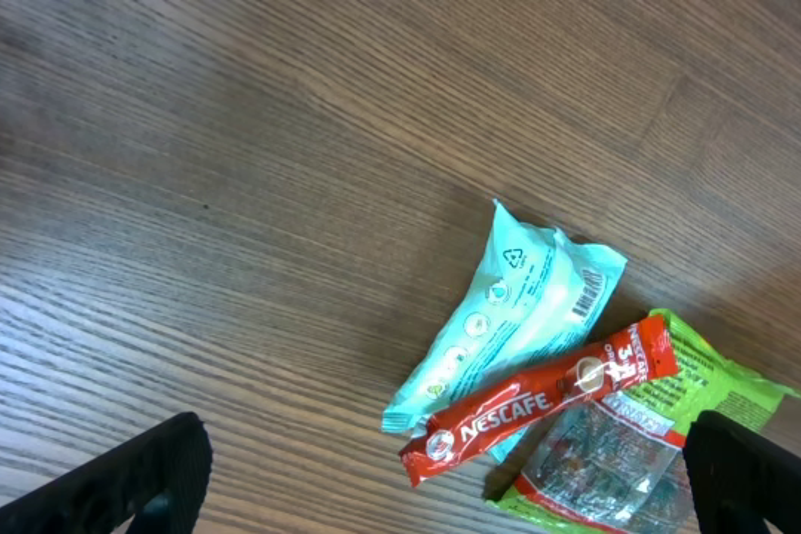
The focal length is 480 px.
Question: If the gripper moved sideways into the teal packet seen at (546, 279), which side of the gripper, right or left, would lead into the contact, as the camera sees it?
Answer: Right.

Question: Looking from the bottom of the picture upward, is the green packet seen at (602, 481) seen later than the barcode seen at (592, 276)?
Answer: No.

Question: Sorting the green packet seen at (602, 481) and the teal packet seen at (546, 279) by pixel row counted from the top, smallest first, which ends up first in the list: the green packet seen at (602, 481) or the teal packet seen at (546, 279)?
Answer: The teal packet.

